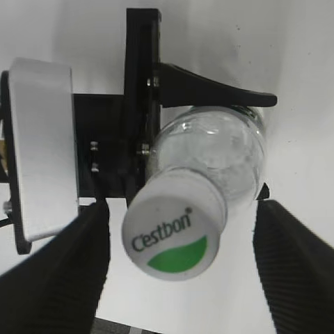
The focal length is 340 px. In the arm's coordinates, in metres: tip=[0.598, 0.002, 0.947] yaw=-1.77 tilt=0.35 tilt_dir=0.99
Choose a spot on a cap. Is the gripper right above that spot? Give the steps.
Cap: at (175, 228)
Going straight down, the gripper lands at: (183, 226)
Error right in the picture ~ 0.004 m
Error up in the picture ~ 0.012 m
Picture right, in the arm's axes = (cos(yaw), sin(yaw)) = (cos(-1.77), sin(-1.77)) = (-0.198, -0.980)
Picture up, in the arm's axes = (-sin(yaw), cos(yaw)) = (0.980, -0.198)
Move = error right * picture right + error up * picture up = 0.004 * (-0.198, -0.980) + 0.012 * (0.980, -0.198) = (0.011, -0.006) m
Target = tip + move = (0.598, 0.002) + (0.011, -0.006) = (0.609, -0.004) m
Distance to move = sqrt(0.011**2 + (-0.006)**2) = 0.013 m
Lined up (within 0.02 m)? 0.013 < 0.02, so yes
